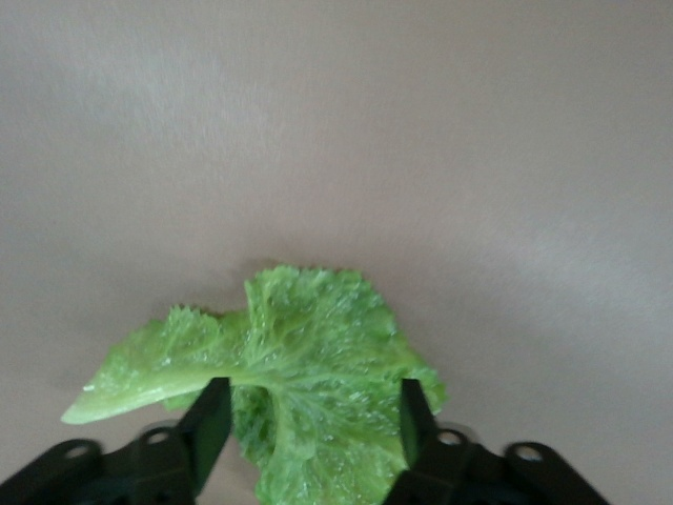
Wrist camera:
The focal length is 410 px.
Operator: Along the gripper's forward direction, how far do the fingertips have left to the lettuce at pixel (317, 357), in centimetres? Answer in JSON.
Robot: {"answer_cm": 3}
